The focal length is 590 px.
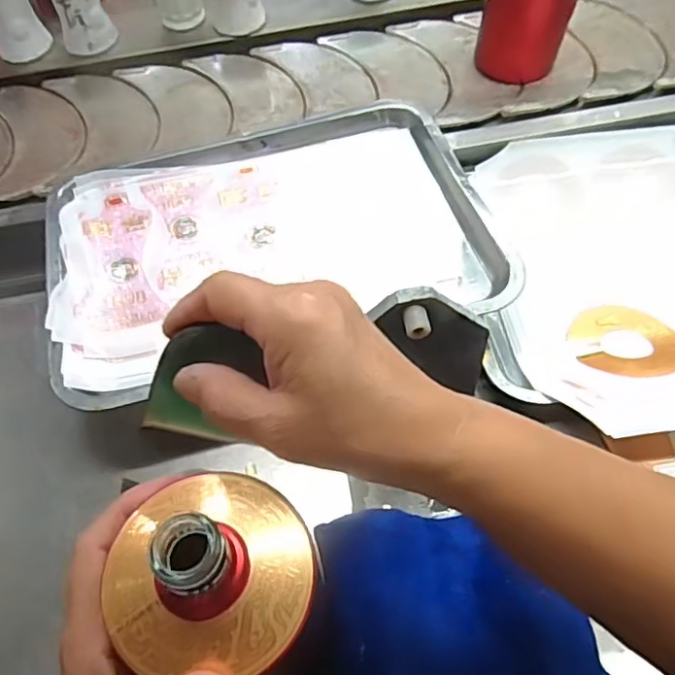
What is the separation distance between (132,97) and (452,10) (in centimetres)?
37.4

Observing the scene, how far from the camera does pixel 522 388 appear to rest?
1.438ft

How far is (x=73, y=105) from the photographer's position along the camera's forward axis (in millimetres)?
643

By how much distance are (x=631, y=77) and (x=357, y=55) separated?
0.929 feet

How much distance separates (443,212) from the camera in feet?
1.623

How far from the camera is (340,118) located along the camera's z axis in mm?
569

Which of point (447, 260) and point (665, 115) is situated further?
point (665, 115)

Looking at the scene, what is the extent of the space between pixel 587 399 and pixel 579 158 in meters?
0.269

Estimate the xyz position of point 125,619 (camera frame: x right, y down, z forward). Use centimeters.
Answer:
(-7.8, 10.3, 20.4)

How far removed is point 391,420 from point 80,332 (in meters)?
0.299

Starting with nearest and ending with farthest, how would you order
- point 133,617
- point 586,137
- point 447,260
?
point 133,617
point 447,260
point 586,137

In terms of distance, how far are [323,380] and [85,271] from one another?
328mm

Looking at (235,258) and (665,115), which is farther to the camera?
(665,115)

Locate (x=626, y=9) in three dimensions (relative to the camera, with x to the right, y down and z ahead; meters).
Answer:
(0.324, -0.369, 0.716)

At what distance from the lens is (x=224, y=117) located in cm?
62.9

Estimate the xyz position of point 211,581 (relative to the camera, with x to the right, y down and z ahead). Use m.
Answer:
(-0.043, 0.082, 0.191)

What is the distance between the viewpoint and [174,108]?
0.638 metres

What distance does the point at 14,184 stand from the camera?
22.63 inches

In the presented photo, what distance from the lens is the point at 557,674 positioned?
29.7cm

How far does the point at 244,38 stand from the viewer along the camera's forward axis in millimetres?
682

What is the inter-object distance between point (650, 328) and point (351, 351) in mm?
354

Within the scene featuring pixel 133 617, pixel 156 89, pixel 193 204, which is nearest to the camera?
pixel 133 617

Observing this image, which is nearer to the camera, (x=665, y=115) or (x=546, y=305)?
(x=546, y=305)
